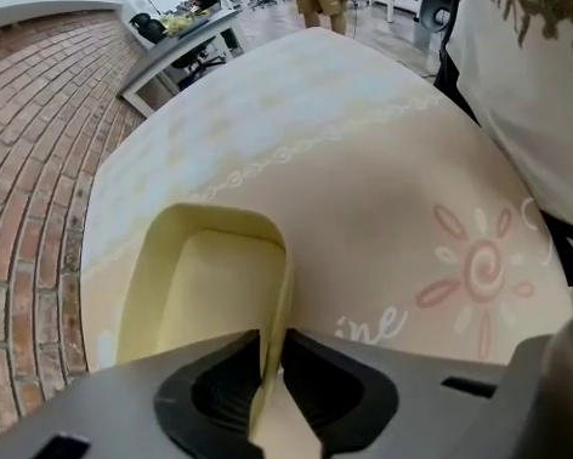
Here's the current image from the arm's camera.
- depth of the container at pixel (199, 285): 142 mm
- pixel (113, 333)/pixel (139, 311) farther from lens: Pixel (113, 333)
- pixel (255, 103) depth: 210 mm
